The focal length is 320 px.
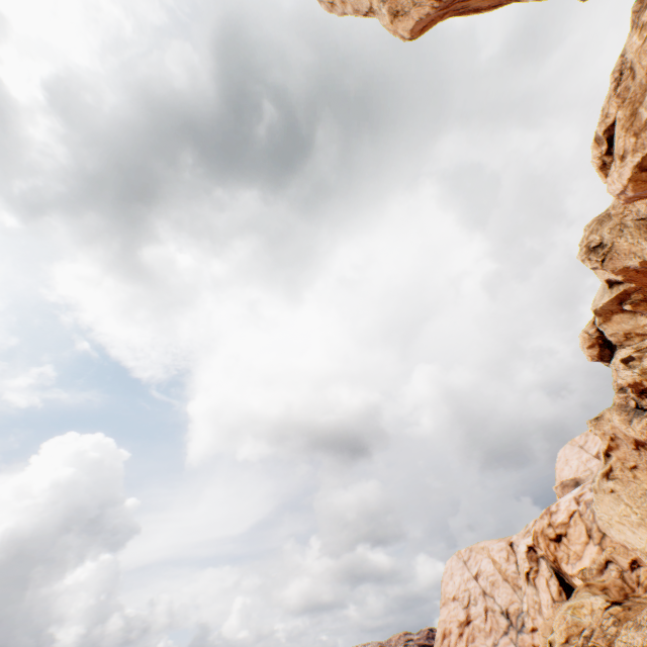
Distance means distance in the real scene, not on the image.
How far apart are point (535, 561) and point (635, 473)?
1426 inches

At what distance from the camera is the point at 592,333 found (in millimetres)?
27297

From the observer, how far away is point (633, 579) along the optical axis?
3519cm

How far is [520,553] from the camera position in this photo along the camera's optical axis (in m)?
59.1

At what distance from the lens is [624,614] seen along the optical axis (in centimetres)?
3153

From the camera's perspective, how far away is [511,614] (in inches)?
2527

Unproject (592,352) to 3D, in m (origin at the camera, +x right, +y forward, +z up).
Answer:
(23.49, 28.20, -2.51)

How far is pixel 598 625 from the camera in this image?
104 ft

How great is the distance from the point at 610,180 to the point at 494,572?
289 ft

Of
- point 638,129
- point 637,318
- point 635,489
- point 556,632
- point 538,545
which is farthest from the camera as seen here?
point 538,545

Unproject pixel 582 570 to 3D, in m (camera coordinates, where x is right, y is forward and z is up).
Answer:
(32.69, 40.78, -31.16)

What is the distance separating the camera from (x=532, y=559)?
55469 mm

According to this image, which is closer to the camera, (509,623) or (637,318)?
(637,318)

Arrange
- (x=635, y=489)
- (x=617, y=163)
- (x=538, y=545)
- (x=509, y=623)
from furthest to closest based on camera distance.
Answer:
(x=509, y=623) → (x=538, y=545) → (x=635, y=489) → (x=617, y=163)

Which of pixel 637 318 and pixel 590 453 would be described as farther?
pixel 590 453

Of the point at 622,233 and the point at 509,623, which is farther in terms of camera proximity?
the point at 509,623

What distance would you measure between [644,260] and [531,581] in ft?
202

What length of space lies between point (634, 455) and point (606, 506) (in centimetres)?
850

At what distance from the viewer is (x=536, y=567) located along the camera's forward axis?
5400 centimetres

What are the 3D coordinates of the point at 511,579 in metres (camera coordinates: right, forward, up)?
(38.44, 66.31, -52.53)

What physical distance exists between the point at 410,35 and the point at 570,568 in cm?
6581

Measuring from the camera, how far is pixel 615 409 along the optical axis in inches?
1211

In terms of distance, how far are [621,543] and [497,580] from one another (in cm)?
4936
